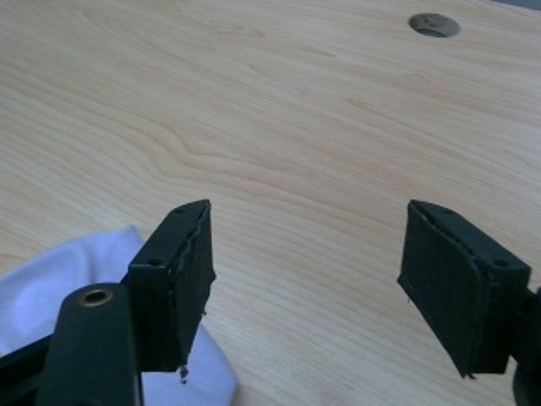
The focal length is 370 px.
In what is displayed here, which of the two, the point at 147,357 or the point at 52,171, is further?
the point at 52,171

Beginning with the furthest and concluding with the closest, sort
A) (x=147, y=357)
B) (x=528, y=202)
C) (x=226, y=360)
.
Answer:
(x=528, y=202) > (x=226, y=360) > (x=147, y=357)

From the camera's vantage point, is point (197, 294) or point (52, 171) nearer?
point (197, 294)

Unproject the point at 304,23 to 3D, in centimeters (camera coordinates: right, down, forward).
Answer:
(3.3, -17.4, 35.6)

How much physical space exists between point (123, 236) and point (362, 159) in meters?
0.15

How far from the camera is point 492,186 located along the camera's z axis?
0.744ft

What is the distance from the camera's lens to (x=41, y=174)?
23.5cm

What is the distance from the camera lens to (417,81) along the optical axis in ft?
0.97

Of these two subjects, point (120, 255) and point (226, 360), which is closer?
point (226, 360)

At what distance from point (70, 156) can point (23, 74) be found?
0.12 m

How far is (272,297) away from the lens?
18.3 centimetres

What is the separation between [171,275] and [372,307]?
0.13 metres

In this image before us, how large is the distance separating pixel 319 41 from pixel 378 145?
0.14m

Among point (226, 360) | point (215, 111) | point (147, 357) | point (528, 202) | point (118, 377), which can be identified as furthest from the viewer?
point (215, 111)

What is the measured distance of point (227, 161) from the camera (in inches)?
9.49

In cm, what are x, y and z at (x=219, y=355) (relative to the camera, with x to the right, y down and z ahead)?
(-2.3, 6.8, 16.4)

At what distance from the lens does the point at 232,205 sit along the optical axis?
21.8 cm

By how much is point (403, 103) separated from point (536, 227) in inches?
4.92

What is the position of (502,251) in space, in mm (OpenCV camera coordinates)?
(46, 10, 73)

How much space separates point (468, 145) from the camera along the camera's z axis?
0.25 meters

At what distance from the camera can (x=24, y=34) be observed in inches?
13.54

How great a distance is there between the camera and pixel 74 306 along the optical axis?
0.210 feet

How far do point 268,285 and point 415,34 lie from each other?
286 mm
